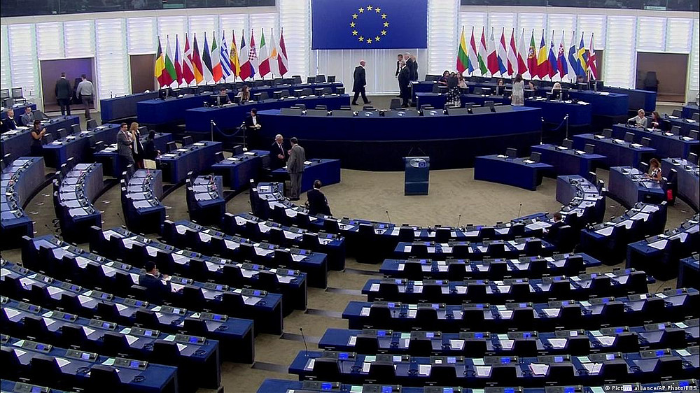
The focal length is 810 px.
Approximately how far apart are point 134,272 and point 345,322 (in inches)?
148

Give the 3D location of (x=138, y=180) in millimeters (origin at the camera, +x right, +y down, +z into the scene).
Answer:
(-5322, -397, 20344)

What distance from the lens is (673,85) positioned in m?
37.9

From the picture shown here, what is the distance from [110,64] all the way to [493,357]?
87.4 feet

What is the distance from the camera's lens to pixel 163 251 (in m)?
15.0

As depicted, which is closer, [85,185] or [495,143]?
[85,185]

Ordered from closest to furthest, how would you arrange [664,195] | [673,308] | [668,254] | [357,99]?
[673,308] < [668,254] < [664,195] < [357,99]

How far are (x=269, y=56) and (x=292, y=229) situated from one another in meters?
17.1

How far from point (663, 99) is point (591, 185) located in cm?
1903

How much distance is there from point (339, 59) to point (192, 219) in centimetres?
1869

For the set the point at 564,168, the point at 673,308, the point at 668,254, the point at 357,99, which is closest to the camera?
the point at 673,308

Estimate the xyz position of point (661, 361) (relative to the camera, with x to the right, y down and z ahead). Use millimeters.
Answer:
(3893, 2071, 10094)

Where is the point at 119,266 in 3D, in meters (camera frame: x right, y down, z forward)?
(-4.06, 1.24, 14.20)

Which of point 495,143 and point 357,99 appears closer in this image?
point 495,143

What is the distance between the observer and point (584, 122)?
27.9 meters

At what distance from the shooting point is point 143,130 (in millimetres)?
24922

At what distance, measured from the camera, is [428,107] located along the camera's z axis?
92.6 ft

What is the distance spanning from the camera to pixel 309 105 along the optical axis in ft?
99.6

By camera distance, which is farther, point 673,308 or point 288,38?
point 288,38

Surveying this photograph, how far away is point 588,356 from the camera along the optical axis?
1057cm

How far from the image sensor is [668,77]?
38.0 metres

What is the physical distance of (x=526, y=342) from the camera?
431 inches

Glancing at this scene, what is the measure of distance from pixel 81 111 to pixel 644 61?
25.8 m
